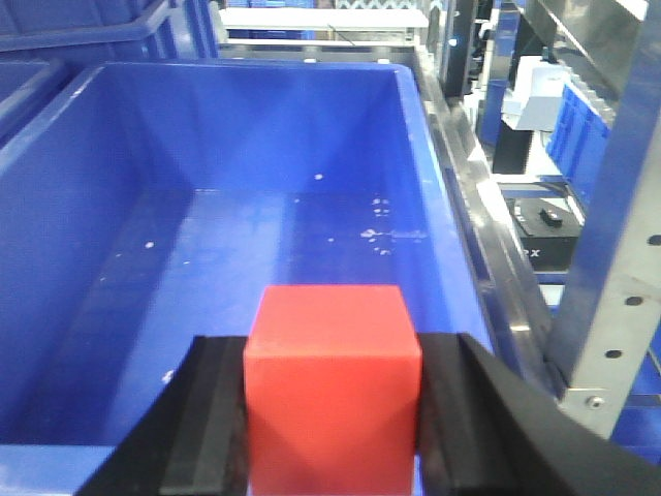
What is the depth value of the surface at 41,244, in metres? 0.446 metres
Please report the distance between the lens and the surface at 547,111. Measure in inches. 58.9 inches
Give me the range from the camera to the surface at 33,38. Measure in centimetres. 57.5 centimetres
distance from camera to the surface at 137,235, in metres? 0.595 metres
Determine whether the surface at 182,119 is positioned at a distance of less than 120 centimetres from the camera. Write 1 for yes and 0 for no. 1
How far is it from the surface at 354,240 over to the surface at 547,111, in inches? 44.9 inches
